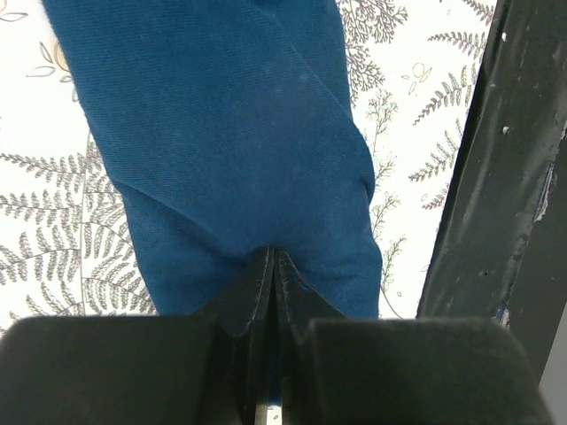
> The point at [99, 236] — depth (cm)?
15.2 cm
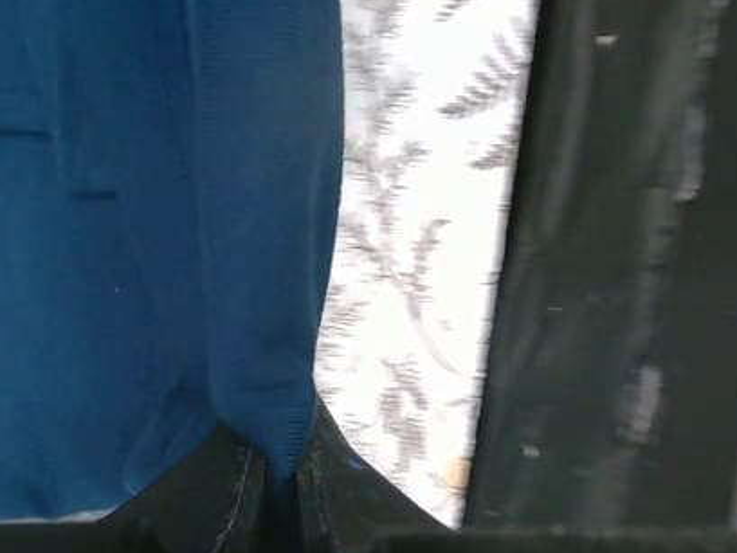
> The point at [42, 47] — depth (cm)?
17.0 cm
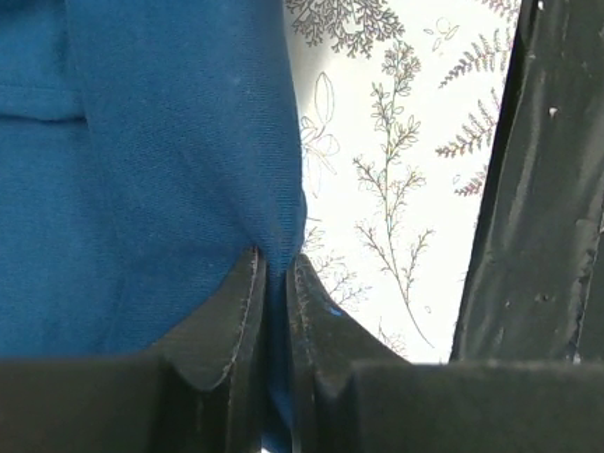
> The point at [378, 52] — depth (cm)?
22.8 cm
